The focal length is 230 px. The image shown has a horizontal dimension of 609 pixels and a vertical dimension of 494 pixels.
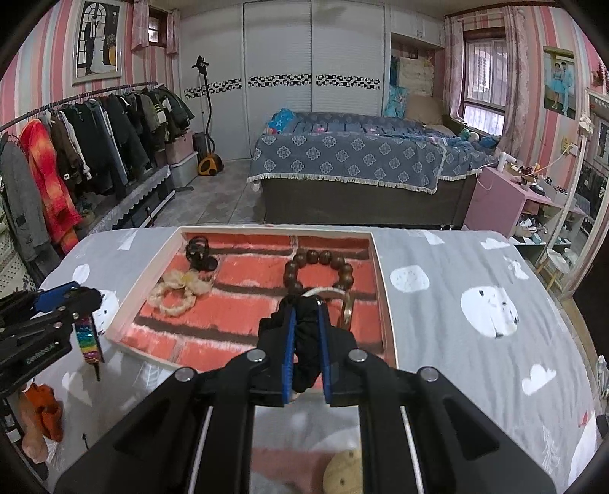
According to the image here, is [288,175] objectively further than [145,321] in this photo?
Yes

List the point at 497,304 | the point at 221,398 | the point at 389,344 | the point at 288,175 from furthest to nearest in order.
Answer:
the point at 288,175, the point at 497,304, the point at 389,344, the point at 221,398

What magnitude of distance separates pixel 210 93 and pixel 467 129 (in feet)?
11.430

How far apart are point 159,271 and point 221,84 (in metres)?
3.392

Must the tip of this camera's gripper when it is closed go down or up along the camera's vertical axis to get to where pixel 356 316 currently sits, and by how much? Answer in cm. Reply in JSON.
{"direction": "down", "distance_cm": 4.4}

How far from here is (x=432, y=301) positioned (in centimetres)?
27.3

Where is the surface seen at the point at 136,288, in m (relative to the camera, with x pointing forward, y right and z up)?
(0.263, -0.237, -0.055)

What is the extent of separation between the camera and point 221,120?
113.40 inches

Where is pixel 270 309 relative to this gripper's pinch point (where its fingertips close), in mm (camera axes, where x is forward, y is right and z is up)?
(149, -44, -37)

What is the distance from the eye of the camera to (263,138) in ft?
4.281

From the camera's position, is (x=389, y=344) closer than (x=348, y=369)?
No

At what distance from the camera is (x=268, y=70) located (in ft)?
8.143

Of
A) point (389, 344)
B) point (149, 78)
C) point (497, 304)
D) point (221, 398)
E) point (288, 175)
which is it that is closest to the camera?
point (221, 398)

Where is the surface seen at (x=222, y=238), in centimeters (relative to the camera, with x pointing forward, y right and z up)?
(38.0, -14.0, 1.9)

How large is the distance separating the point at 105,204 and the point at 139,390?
6.563 feet

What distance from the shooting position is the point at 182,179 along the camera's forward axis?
8.127ft

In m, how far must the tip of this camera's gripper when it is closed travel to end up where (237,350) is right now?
0.148

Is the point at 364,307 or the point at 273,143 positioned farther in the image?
the point at 273,143

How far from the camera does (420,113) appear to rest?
9.046 feet

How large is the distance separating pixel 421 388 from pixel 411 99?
3776 millimetres

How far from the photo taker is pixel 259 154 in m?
1.333

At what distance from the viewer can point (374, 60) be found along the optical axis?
7.741ft

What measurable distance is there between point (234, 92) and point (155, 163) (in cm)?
156.9

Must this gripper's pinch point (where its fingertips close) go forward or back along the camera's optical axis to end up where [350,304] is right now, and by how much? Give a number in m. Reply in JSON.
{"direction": "forward", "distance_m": 0.104}

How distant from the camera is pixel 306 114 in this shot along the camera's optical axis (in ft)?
8.871

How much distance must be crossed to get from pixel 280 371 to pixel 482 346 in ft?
0.907

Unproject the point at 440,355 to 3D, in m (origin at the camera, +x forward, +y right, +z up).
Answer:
(0.211, 0.151, -0.119)
